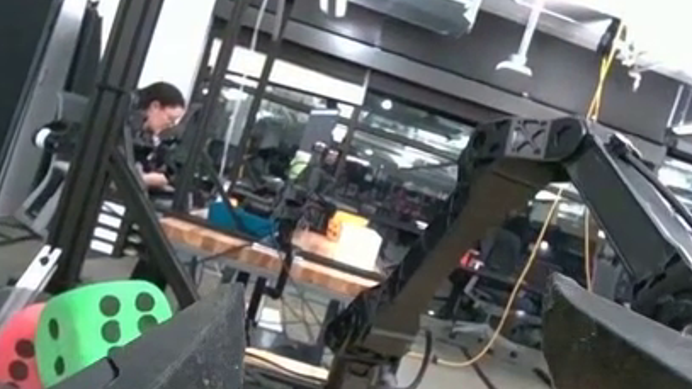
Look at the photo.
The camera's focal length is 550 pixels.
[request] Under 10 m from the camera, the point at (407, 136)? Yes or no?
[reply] yes
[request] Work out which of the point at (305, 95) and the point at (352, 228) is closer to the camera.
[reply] The point at (352, 228) is nearer the lens.
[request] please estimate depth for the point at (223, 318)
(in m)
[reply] It's 0.09 m away.
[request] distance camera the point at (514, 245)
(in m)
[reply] I'd say 4.41 m.
